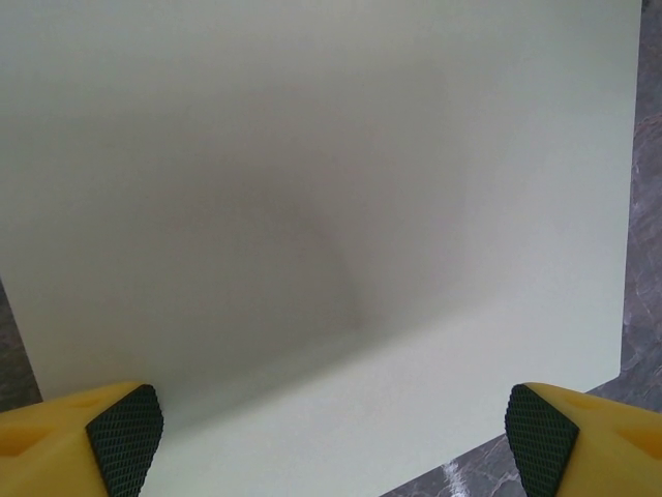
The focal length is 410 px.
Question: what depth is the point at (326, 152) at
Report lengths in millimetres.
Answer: 99 mm

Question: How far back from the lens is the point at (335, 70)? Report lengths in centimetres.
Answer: 9.6 cm

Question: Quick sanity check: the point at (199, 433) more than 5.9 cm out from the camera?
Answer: Yes

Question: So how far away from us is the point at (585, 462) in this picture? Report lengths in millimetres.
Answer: 67 mm

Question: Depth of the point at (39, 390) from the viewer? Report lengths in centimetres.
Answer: 8.4 cm

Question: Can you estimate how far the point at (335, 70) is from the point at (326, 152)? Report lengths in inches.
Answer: 0.8 in

